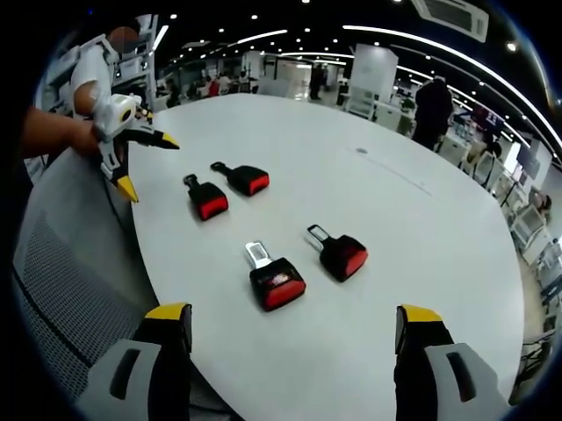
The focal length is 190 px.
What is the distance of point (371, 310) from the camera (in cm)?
19.3

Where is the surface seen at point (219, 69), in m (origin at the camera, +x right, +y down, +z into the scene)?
(-1.857, -4.132, 3.741)

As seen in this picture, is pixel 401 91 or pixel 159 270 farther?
pixel 401 91

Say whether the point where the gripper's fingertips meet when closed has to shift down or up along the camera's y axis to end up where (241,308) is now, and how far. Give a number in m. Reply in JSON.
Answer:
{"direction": "down", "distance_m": 0.040}

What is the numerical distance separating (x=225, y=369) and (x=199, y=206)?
22.2 cm

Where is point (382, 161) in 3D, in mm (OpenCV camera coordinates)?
(294, -172, 502)

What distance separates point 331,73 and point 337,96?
968 mm

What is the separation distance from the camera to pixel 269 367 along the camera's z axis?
14.2 centimetres

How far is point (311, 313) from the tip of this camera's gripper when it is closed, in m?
0.08

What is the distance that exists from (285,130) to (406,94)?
4.90 m

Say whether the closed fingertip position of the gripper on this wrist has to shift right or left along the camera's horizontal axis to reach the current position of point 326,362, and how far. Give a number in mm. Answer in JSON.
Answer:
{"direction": "right", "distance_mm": 37}

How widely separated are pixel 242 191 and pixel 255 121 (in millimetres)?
510

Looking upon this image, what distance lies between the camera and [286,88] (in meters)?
1.42

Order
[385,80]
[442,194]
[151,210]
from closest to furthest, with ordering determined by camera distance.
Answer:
[151,210] → [442,194] → [385,80]

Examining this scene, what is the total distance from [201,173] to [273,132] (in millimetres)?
324

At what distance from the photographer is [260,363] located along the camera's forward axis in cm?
14.4

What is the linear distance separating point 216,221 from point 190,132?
1.774 feet

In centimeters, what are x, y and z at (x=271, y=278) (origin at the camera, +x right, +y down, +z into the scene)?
(-1.5, 6.4, 18.8)

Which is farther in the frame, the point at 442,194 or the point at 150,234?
the point at 442,194

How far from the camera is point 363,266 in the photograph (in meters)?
0.24

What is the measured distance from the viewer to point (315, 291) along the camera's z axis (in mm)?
210

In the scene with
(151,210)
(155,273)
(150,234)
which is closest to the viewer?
(155,273)

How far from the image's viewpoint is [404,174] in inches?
18.19

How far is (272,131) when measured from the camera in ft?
1.98

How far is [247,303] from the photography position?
0.19 meters

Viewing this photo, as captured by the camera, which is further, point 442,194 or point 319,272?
point 442,194

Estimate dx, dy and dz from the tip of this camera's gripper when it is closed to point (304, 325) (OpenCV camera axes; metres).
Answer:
(0.015, 0.056, 0.053)
